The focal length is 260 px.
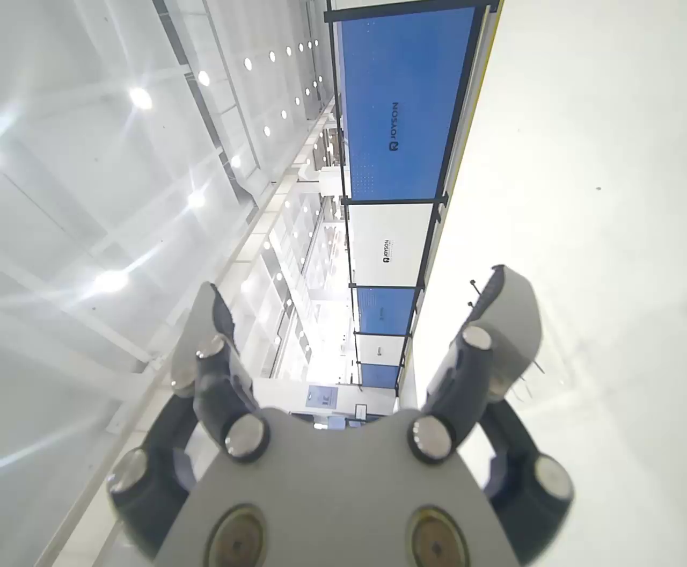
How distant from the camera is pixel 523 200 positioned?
0.816 feet

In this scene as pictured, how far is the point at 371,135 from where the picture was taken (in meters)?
2.173

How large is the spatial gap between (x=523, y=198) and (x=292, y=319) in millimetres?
5960

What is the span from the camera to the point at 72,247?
225.9 centimetres

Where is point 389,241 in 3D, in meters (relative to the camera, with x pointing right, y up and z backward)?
(0.526, 0.359, -2.939)

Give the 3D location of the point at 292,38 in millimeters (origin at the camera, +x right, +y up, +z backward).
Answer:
(-1100, 4629, -4793)

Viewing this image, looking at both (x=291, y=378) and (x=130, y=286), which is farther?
(x=291, y=378)

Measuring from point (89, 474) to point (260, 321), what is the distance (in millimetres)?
2920

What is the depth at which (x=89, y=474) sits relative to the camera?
9.278 feet

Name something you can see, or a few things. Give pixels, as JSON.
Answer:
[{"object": "zip ties", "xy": [473, 283]}]

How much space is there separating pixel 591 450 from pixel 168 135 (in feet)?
13.171

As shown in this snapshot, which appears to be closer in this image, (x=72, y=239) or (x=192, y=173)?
(x=72, y=239)

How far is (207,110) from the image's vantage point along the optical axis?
340.8 cm

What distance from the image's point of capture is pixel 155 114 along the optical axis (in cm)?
271.8

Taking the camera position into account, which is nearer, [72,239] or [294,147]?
[72,239]

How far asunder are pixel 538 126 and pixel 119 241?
11.878ft

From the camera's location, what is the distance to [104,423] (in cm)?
290.0

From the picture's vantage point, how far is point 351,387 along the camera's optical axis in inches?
213.23
